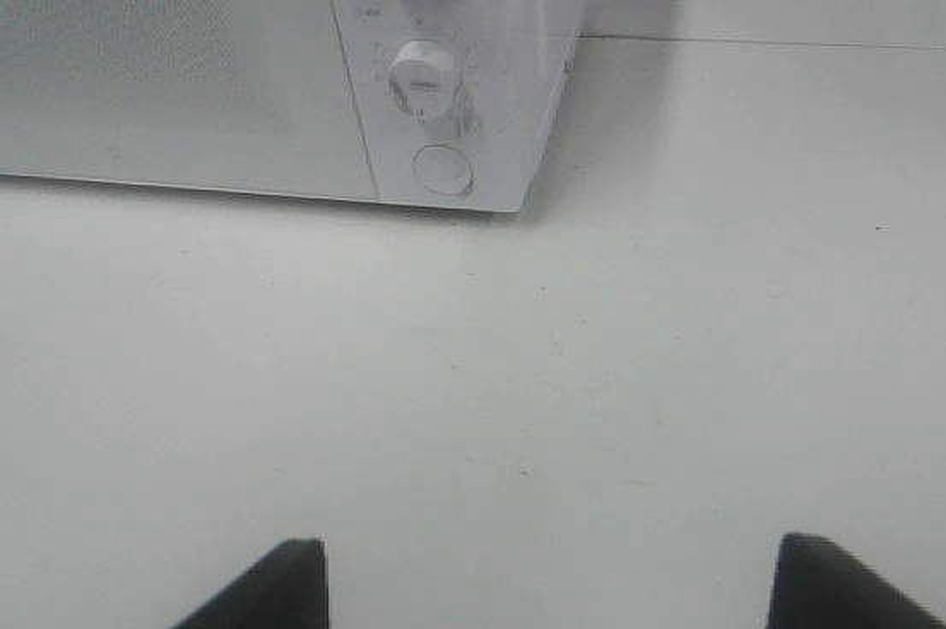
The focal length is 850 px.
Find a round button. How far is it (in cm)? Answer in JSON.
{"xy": [442, 168], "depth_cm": 51.4}
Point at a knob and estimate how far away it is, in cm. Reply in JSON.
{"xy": [425, 77], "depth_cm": 45.1}
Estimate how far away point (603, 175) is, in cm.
58.0
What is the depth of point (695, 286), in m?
0.506
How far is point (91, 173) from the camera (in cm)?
57.5
